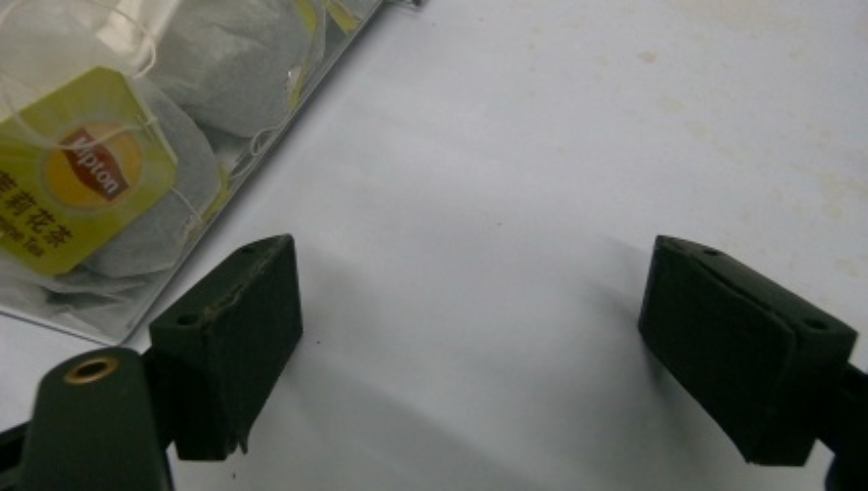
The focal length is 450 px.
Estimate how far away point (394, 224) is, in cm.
11.7
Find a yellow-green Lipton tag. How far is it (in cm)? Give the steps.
Position in the image: (80, 187)
Edges: (29, 105), (111, 237)
Apparent size = √((111 - 29)² + (237 - 105)²) = 155 px
True size ≈ 2.7 cm
Distance from the camera = focal length × true size / apparent size = 450 × 2.7 / 155 = 7.8 cm
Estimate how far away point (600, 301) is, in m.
0.107
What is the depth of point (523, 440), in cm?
9.4
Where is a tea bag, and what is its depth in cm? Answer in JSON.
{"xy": [234, 50], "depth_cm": 9.7}
